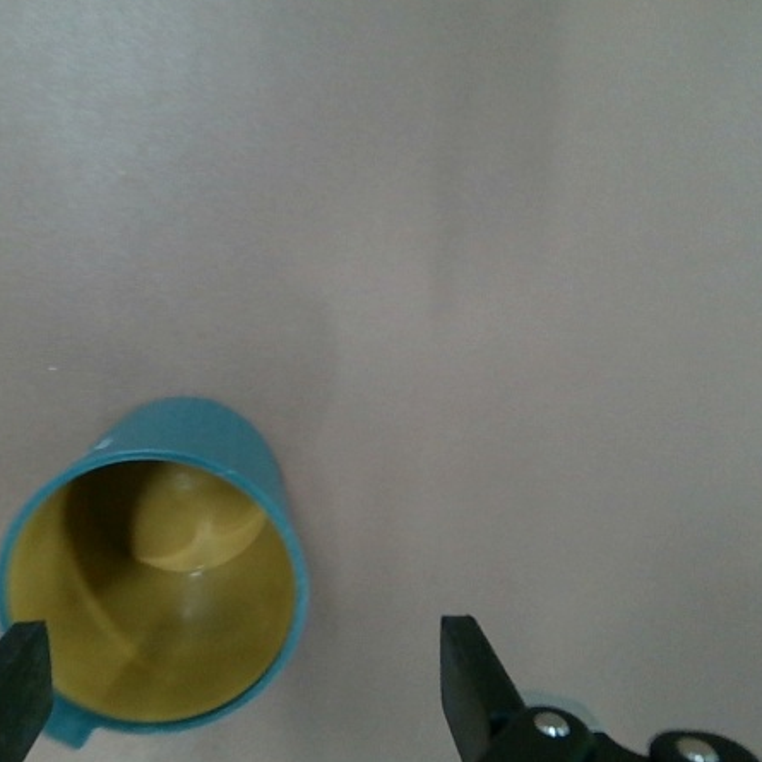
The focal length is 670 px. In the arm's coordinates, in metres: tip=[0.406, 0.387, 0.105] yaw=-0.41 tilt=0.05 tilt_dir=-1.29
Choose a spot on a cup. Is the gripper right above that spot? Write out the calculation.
Cup: at (158, 560)
Where the gripper would land: (251, 496)
Error right in the picture ≈ -0.038 m
Error up in the picture ≈ -0.025 m
Picture right, in the arm's axes = (cos(yaw), sin(yaw)) = (cos(-0.41), sin(-0.41)) = (0.917, -0.399)
Picture up, in the arm's axes = (-sin(yaw), cos(yaw)) = (0.399, 0.917)
Move = error right * picture right + error up * picture up = -0.038 * (0.917, -0.399) + (-0.025) * (0.399, 0.917) = (-0.045, -0.008) m
New position = tip + move = (0.406, 0.387) + (-0.045, -0.008) = (0.361, 0.379) m
Distance to move = sqrt((-0.045)^2 + (-0.008)^2) = 0.046 m
Lined up (within 0.02 m)? 0.046 >= 0.02, so no
